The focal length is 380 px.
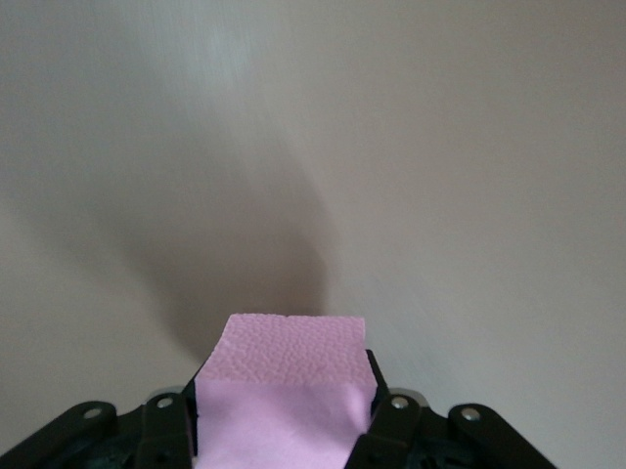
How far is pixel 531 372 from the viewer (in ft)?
0.745

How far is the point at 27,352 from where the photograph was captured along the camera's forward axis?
196 millimetres

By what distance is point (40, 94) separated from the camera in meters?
0.178

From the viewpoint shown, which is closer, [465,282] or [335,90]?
[335,90]

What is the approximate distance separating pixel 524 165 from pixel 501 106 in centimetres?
3.5

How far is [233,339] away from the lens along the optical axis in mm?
145

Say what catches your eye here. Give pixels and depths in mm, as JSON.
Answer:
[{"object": "pink block", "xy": [284, 391], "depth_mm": 121}]

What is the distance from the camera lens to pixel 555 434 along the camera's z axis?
0.772ft

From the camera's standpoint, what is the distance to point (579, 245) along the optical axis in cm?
21.7

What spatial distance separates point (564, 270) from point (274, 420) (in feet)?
0.623

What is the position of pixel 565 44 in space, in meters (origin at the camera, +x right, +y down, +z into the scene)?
(0.132, -0.103, 0.199)

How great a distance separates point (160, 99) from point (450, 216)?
0.528 ft

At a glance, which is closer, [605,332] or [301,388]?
[301,388]

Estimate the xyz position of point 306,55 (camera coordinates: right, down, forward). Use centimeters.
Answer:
(-0.5, -9.1, 18.8)

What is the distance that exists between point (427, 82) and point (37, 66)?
189 millimetres

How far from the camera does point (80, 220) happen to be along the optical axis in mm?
189

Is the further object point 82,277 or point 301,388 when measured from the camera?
point 82,277

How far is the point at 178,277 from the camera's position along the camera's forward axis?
0.198 metres
